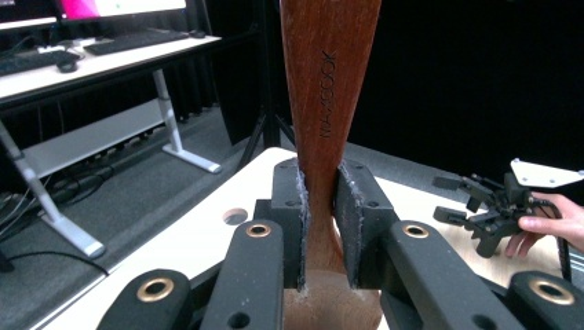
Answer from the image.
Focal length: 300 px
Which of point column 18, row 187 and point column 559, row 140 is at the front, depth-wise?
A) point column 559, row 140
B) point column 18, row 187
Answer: A) point column 559, row 140
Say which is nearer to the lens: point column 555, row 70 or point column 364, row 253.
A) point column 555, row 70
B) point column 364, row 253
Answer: B) point column 364, row 253
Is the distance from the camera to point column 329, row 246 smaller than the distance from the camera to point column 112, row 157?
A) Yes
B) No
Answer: A) Yes
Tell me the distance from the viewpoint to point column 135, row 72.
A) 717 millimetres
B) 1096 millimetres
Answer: B) 1096 millimetres
